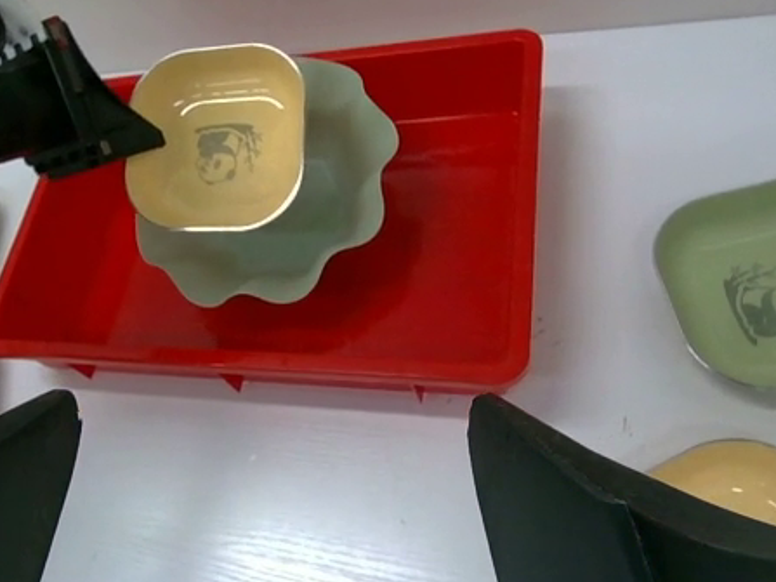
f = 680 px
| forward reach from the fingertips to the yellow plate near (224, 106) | 40 cm. |
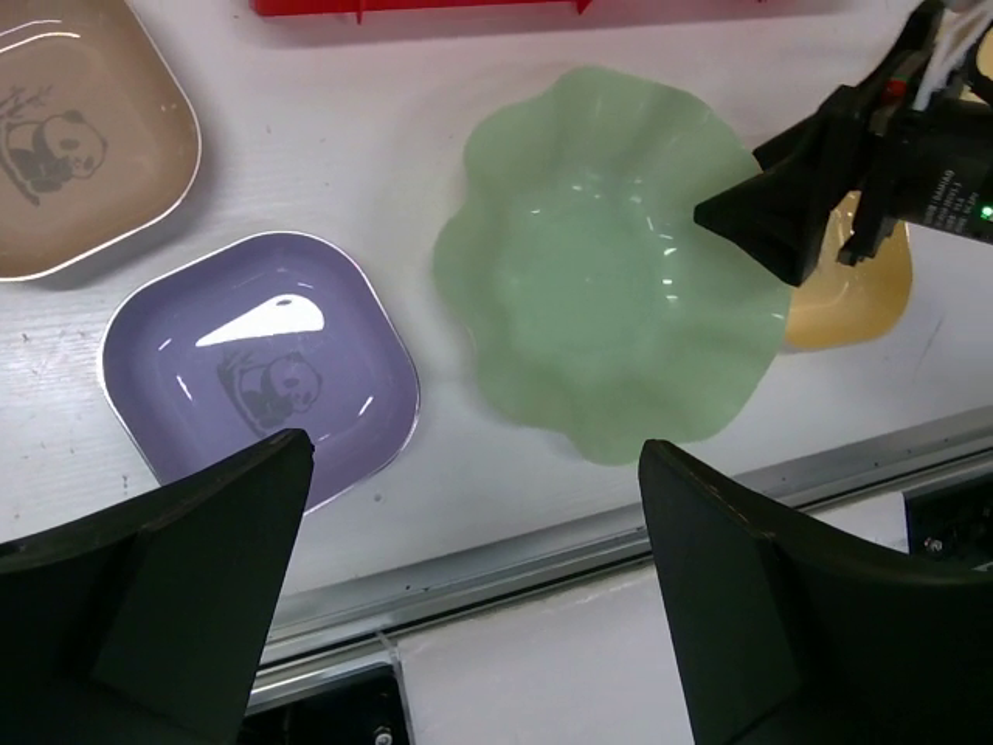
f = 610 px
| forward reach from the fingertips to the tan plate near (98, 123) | 23 cm. |
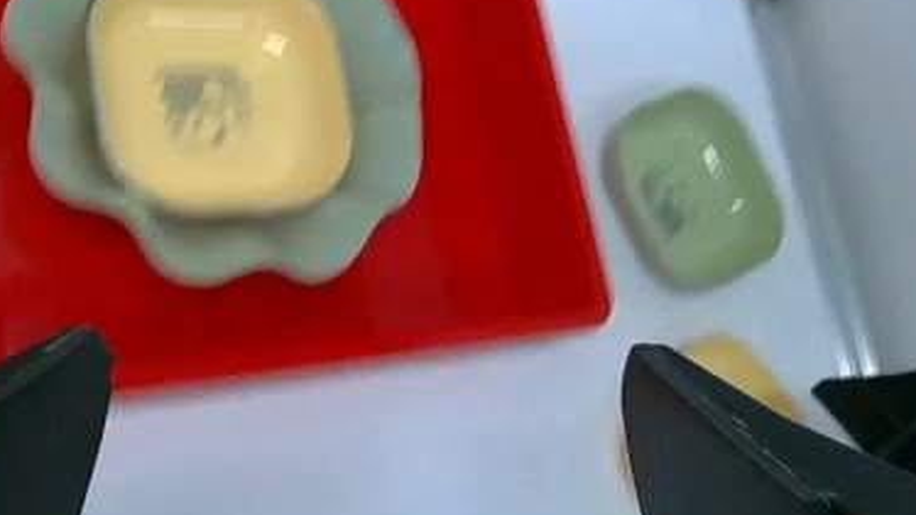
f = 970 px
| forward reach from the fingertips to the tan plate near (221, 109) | 31 cm. |
